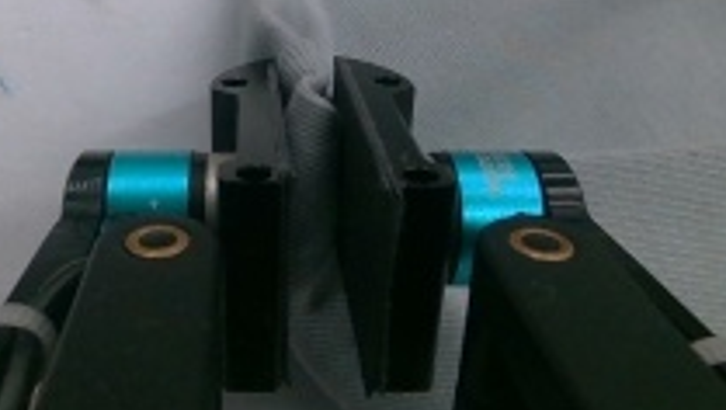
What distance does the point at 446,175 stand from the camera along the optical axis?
0.249 ft

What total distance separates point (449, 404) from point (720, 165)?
46 mm

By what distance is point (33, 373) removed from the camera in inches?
2.41

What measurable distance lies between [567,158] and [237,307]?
47 millimetres

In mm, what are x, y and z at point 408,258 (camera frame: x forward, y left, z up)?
(76, -4, -5)

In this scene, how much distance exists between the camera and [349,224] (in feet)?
0.29

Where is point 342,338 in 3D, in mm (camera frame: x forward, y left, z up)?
(89, 3, -15)

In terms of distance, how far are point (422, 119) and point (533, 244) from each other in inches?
1.30

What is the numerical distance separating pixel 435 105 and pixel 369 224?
0.03 meters

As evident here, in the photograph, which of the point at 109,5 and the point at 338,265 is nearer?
the point at 338,265

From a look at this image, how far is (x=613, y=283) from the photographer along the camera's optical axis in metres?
0.07

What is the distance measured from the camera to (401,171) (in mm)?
76

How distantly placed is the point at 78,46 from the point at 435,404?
0.07m

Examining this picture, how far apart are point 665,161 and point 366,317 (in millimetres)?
44

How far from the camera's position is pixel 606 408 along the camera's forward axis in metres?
0.06

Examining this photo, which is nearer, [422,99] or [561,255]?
[561,255]

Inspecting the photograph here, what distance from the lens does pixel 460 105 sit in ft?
0.34

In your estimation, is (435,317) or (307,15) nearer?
(435,317)

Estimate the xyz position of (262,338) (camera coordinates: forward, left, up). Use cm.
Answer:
(7.9, 1.1, -1.4)

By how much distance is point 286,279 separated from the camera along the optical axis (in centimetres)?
7.8

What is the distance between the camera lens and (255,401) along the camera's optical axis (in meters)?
0.10
